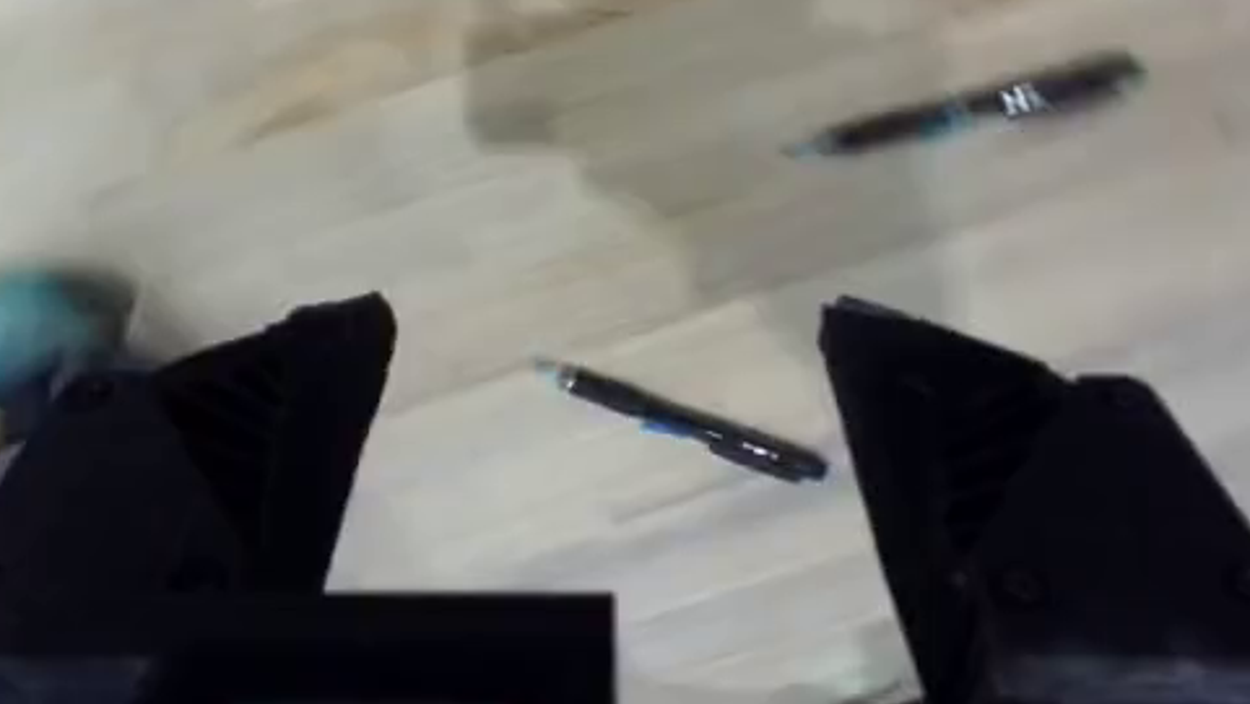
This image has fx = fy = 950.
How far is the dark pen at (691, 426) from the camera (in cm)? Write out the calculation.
True span ≈ 13.9 cm
Edge pixels: (542, 373), (823, 474)
Apparent span = √((823 - 542)² + (474 - 373)²) = 299 px
Depth = focal length × true span / apparent span = 950 × 13.9 / 299 = 44.2 cm
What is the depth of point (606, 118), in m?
0.400
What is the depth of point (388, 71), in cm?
39.4
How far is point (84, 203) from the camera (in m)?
0.411
